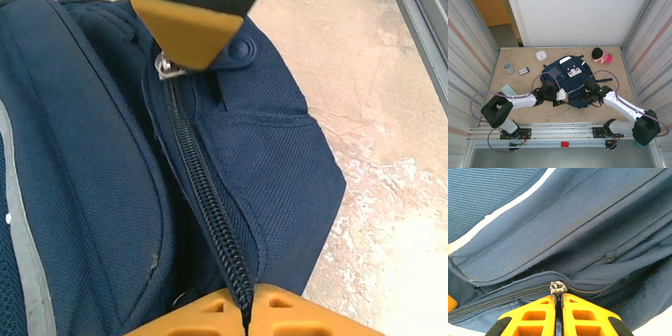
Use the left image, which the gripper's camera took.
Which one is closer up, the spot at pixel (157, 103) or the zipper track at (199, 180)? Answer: the zipper track at (199, 180)
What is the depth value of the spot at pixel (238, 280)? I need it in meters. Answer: 0.085 meters
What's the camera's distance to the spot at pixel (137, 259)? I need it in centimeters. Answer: 11.5 centimeters
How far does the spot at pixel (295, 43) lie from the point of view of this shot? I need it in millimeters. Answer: 273 millimeters
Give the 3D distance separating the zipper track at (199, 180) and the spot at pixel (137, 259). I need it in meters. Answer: 0.034 meters
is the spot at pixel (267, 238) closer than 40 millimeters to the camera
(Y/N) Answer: N
